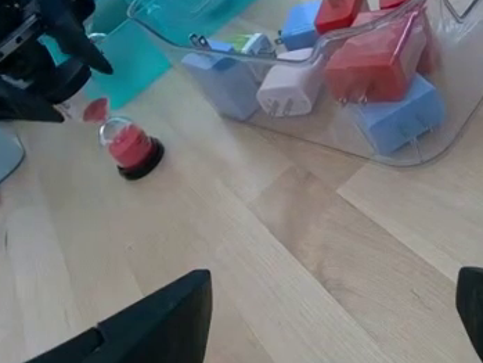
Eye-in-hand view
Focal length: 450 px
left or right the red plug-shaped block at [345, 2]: Right
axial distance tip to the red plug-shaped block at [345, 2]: 24 cm
